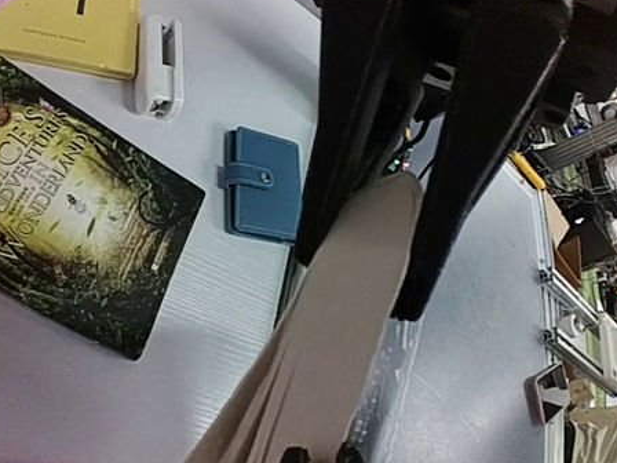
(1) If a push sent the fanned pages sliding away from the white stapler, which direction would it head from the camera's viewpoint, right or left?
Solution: Right.
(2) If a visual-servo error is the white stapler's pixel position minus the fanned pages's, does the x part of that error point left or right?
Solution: Left.
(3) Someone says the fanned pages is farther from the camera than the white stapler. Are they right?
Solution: No.
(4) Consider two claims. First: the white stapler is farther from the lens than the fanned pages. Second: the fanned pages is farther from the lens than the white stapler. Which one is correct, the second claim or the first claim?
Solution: The first claim.
